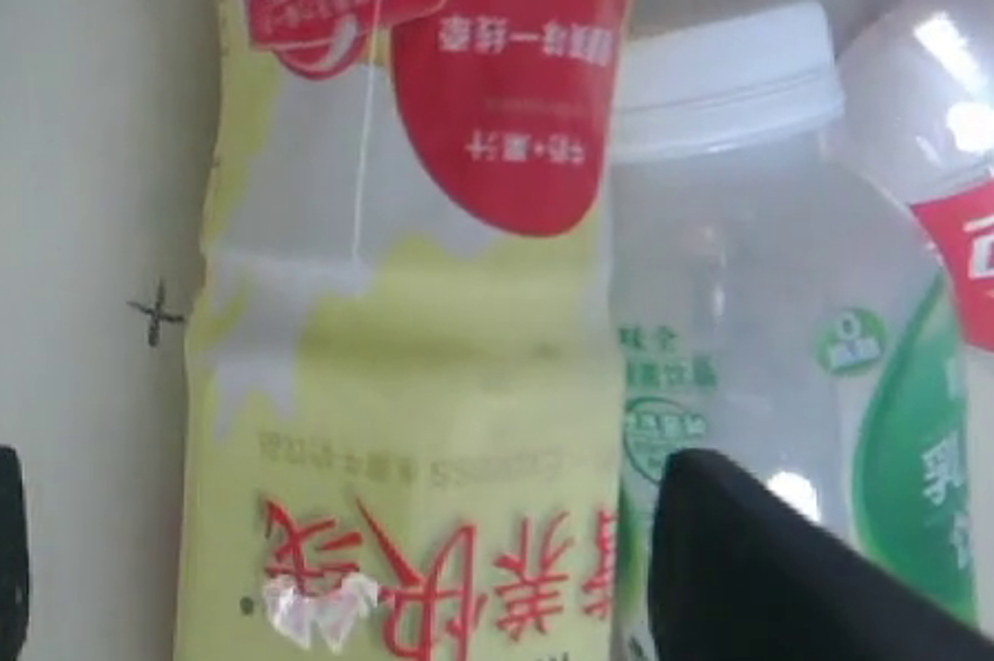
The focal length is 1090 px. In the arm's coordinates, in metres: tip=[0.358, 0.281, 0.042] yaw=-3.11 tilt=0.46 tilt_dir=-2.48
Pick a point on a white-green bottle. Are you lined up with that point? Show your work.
White-green bottle: pixel (742, 402)
Going straight down, the gripper lands at: (344, 522)
Error right in the picture ≈ 0.061 m
Error up in the picture ≈ 0.007 m
Picture right, in the arm's axes = (cos(yaw), sin(yaw)) = (cos(-3.11), sin(-3.11)) = (-1.000, -0.032)
Picture up, in the arm's axes = (-sin(yaw), cos(yaw)) = (0.032, -1.000)
Move = error right × picture right + error up × picture up = 0.061 × (-1.000, -0.032) + 0.007 × (0.032, -1.000) = (-0.061, -0.009) m
Target = tip + move = (0.358, 0.281) + (-0.061, -0.009) = (0.297, 0.272) m
Distance to move = √((-0.061)² + (-0.009)²) = 0.062 m
Lined up (within 0.02 m)? 0.062 ≥ 0.02, so no
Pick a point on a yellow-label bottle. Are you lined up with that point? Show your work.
Yellow-label bottle: pixel (409, 402)
Going straight down, the gripper lands at: (344, 522)
Error right in the picture ≈ 0.006 m
Error up in the picture ≈ 0.013 m
Picture right, in the arm's axes = (cos(yaw), sin(yaw)) = (cos(-3.11), sin(-3.11)) = (-1.000, -0.032)
Picture up, in the arm's axes = (-sin(yaw), cos(yaw)) = (0.032, -1.000)
Move = error right × picture right + error up × picture up = 0.006 × (-1.000, -0.032) + 0.013 × (0.032, -1.000) = (-0.006, -0.013) m
Target = tip + move = (0.358, 0.281) + (-0.006, -0.013) = (0.352, 0.268) m
Distance to move = √((-0.006)² + (-0.013)²) = 0.014 m
Lined up (within 0.02 m)? 0.014 < 0.02, so yes
